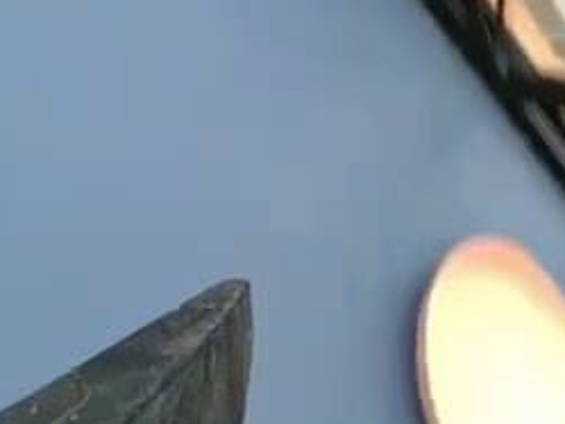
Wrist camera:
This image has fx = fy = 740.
I'd like the distance from the camera to the spot at pixel column 389, row 130. Use centimeters. Just the number.
=> 50.6
From where the camera is, is the spot at pixel column 218, row 352 the more distant one compared to the spot at pixel column 180, row 168?
=> no
What's the range from the camera to the spot at pixel column 325, row 255 (centimeters)? Just the number.
=> 42.8
